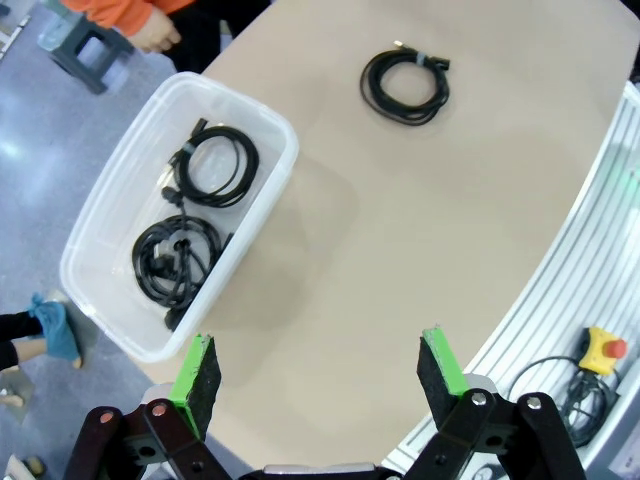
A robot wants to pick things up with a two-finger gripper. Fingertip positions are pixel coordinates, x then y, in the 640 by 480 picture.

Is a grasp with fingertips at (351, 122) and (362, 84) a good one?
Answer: No

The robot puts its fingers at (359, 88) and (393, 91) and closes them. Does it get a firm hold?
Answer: Yes

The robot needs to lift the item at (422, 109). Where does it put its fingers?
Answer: [[358, 69], [391, 77]]

